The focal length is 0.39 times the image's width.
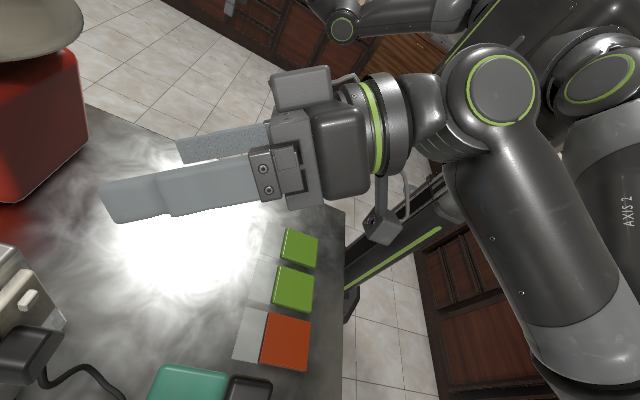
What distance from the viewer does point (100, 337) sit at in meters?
0.323

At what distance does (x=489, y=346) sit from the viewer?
130.2 cm

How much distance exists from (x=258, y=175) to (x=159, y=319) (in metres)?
0.348

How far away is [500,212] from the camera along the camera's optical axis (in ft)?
0.558

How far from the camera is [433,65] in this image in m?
2.798

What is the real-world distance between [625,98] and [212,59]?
2.561 meters

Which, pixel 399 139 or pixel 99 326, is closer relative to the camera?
pixel 399 139

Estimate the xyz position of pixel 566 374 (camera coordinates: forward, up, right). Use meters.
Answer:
(0.180, -0.118, 0.167)

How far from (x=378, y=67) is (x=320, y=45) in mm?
692

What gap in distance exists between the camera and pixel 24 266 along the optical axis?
0.197m

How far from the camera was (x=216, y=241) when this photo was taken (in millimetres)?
463

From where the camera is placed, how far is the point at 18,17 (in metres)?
0.287

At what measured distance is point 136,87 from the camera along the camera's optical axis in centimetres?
168.2

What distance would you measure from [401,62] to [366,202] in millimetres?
1694

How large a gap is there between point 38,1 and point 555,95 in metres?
0.665

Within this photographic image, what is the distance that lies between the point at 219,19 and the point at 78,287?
111.03 inches

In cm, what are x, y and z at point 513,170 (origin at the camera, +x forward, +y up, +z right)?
(16.0, 1.8, 11.6)

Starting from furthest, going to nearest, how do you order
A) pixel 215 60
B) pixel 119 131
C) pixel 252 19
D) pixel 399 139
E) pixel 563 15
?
pixel 252 19 > pixel 215 60 > pixel 119 131 > pixel 563 15 > pixel 399 139

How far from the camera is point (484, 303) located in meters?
1.397

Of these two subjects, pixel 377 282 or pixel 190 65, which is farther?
pixel 190 65

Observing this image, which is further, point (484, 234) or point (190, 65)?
point (190, 65)

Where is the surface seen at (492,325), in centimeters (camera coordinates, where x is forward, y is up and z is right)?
(132.6, -62.4, 85.7)

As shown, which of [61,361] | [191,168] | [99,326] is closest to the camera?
[191,168]
